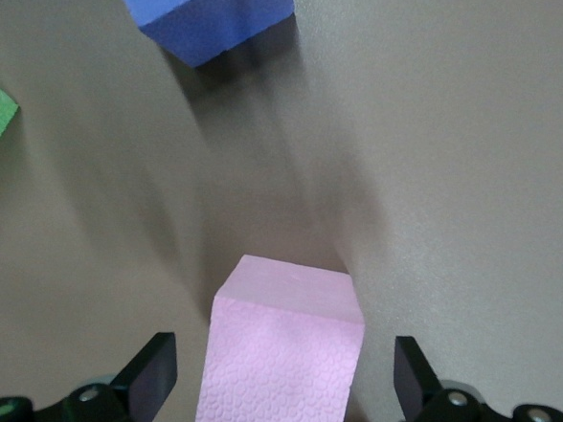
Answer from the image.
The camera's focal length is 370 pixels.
Operator: In the camera's view, would moving the gripper a little to the right bring it sideways nearer to the green block @ (10, 107)?
Robot: no
Operator: To tow the green block @ (10, 107) farther from the dimpled pink foam cube @ (285, 335), which way should the robot drag it, right or left?
Robot: left
Operator: Of the dimpled pink foam cube @ (285, 335) and the sky blue block @ (196, 19), how many sit further left in the photo than the sky blue block @ (196, 19): one or none?
Robot: none
Operator: Rotating the picture 90 degrees counterclockwise, which would sit farther left, the green block @ (10, 107) or the dimpled pink foam cube @ (285, 335)?
Robot: the green block
